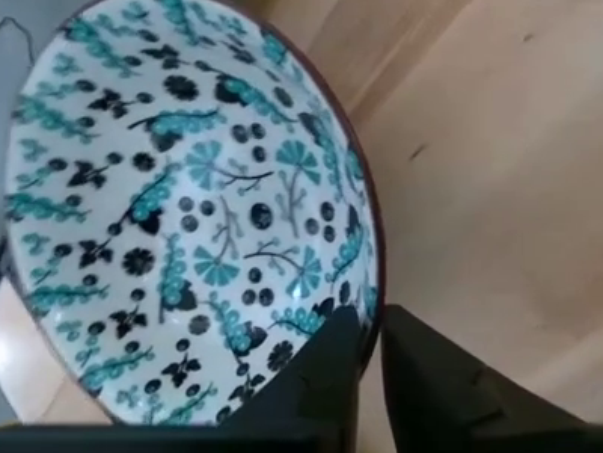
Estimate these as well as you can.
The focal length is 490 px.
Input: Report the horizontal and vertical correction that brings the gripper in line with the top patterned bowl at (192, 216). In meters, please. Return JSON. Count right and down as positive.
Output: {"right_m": -0.057, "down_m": -0.008}
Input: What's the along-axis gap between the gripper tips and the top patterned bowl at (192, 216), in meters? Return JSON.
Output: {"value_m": 0.064}
